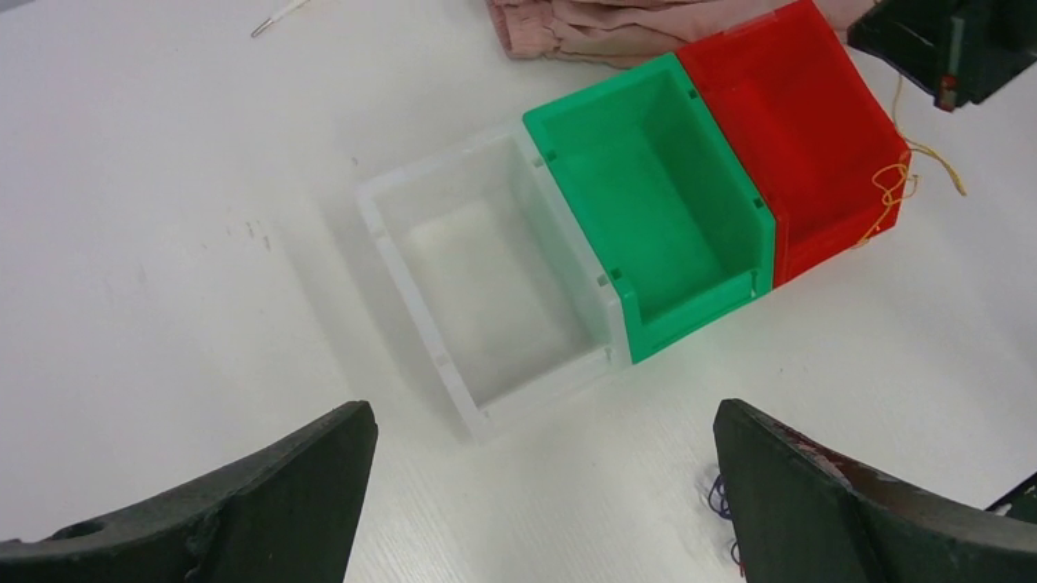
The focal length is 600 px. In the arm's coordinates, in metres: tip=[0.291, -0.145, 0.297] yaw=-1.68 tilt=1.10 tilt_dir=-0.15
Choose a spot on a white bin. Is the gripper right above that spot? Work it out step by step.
White bin: at (506, 292)
Going straight down, the gripper lands at: (514, 443)
Offset right in the image ≈ -0.007 m
Offset up in the image ≈ 0.111 m
Image right, in the arm's axes = (cos(yaw), sin(yaw)) = (cos(-1.68), sin(-1.68)) = (-0.109, -0.994)
Image up, in the arm's axes = (-sin(yaw), cos(yaw)) = (0.994, -0.109)
Move = offset right · image right + offset up · image up = -0.007 · (-0.109, -0.994) + 0.111 · (0.994, -0.109) = (0.111, -0.005) m
Target = tip + move = (0.291, -0.145) + (0.111, -0.005) = (0.402, -0.150) m
Length of the move = √(0.111² + (-0.005)²) = 0.111 m
Lined up (within 0.02 m)? 0.111 ≥ 0.02, so no
